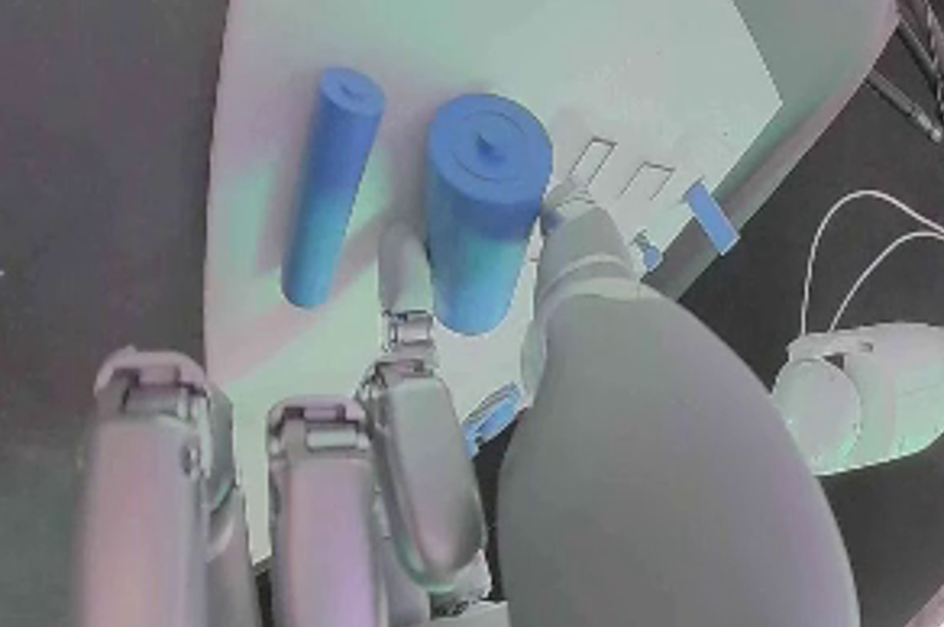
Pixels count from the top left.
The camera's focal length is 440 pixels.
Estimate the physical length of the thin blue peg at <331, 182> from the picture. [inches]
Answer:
about 1.9 in
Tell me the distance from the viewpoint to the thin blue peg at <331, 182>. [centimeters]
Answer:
about 8.3 cm
